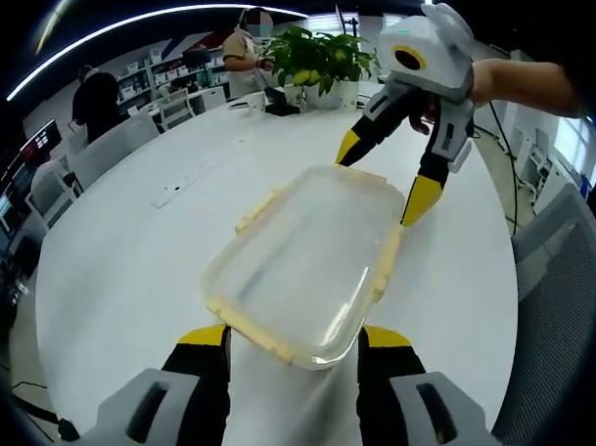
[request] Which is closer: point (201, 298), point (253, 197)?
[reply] point (201, 298)
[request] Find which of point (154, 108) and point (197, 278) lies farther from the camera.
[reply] point (154, 108)
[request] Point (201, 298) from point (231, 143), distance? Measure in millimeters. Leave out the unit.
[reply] 404
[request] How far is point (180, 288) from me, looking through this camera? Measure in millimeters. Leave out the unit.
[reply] 197
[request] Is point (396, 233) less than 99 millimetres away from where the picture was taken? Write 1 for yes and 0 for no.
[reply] 0
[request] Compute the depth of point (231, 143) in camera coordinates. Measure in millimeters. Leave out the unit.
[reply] 474
